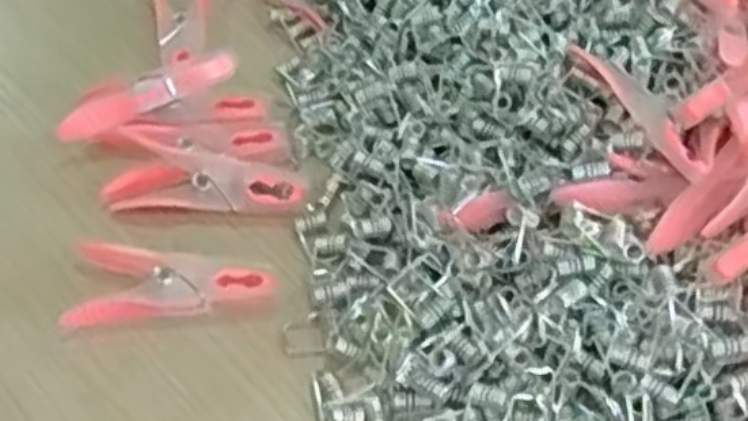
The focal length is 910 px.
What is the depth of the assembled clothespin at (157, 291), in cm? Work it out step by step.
Endpoints: (60, 324), (274, 276)
True span ~ 8.3 cm
Span in the image = sqrt((274 - 60)**2 + (324 - 276)**2) = 219 px
Depth = focal length * true span / span in the image = 910 * 8.3 / 219 = 34.5 cm
